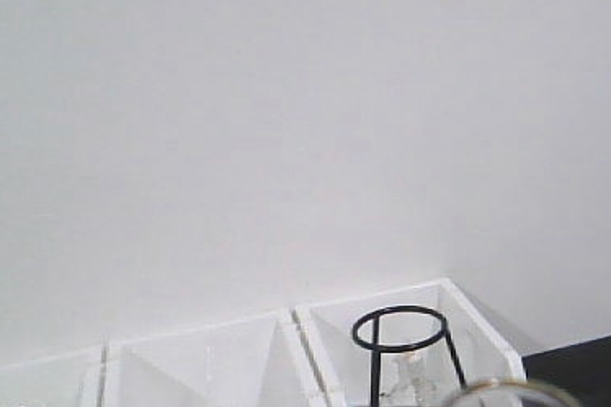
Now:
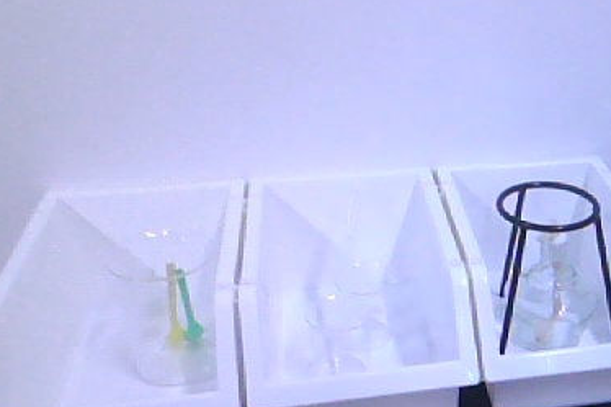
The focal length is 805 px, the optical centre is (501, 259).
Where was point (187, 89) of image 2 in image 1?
[34, 264]
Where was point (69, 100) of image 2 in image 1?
out of view
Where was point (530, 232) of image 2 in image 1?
[384, 355]
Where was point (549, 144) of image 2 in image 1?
[399, 271]
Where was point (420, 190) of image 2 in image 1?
[280, 330]
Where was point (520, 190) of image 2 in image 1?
[374, 317]
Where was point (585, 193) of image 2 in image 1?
[434, 312]
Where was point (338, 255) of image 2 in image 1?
[204, 405]
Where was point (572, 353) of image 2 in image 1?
out of view
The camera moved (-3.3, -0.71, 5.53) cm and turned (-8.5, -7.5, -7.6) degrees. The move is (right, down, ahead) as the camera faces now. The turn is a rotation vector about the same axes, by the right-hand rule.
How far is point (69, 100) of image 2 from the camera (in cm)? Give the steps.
In image 1: out of view, so can't triangulate
Depth by eye ≈ 61.9 cm
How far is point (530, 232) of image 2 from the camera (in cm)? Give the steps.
In image 1: (384, 355)
Lens distortion: small
Without the rotation = (384, 355) rotated by (8.5, 7.5, 7.6) degrees = (487, 226)
Disparity in x = 487 - 530 = -43 px
Pixels from centre = 487 - 501 = -14 px
Depth = (focal length × move right - pixels from centre × move ahead) / disparity = (805 × (-3.3) - (-14) × 5.53) / (-43) = (-2656.5 - (-77.42)) / (-43) = -2579.08 / (-43) = 60.0 cm
